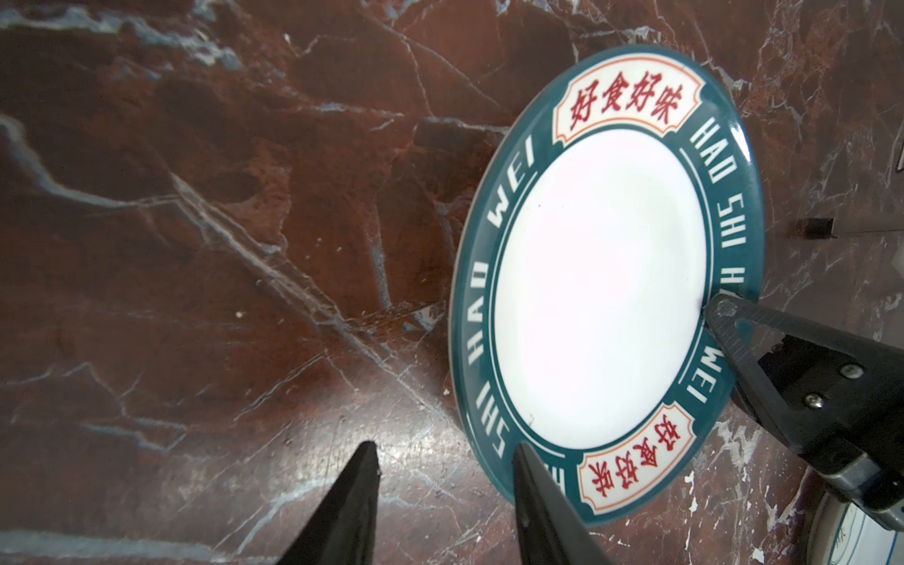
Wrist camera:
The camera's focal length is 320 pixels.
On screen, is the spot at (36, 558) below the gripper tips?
yes
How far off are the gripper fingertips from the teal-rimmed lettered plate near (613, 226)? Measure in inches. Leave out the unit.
4.9
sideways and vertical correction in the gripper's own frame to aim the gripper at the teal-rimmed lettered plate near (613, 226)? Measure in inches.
right by 3.2, up by 1.6
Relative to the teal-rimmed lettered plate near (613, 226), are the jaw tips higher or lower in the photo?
lower
